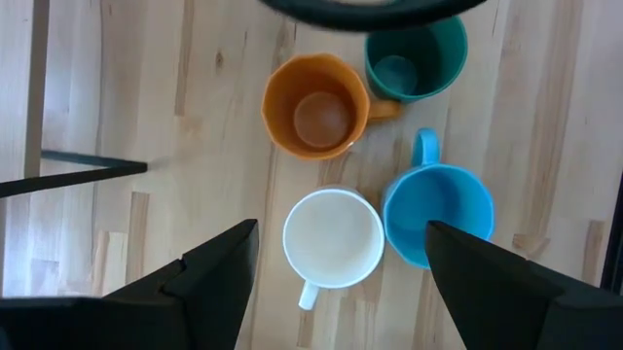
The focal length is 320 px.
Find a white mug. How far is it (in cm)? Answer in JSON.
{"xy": [334, 236], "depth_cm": 29.6}
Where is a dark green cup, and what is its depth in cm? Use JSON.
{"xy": [416, 56], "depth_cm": 32.4}
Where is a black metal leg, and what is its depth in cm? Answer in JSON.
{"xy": [120, 168], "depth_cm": 32.4}
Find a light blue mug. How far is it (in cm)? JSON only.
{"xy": [435, 192], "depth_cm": 34.2}
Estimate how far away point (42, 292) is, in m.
0.39
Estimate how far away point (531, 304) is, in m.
0.06
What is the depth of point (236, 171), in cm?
36.3
